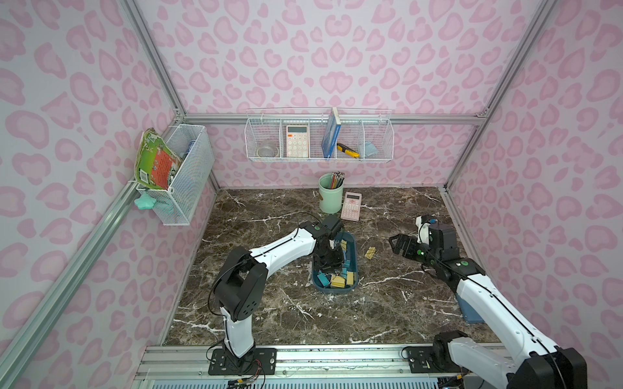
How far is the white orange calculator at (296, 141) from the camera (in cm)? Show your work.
True size: about 12.8 cm
Edge pixels: (296, 124), (296, 158)
Size in pixels = 158 - 124 = 34 px
Focal length: about 240 px
Distance = focal length * true size / size in pixels = 240 * 12.8 / 34 = 90.4 cm
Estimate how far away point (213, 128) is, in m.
1.023
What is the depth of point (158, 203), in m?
0.732
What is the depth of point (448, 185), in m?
1.246
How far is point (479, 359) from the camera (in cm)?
54.2
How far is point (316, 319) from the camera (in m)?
0.831
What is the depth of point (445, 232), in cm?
61.5
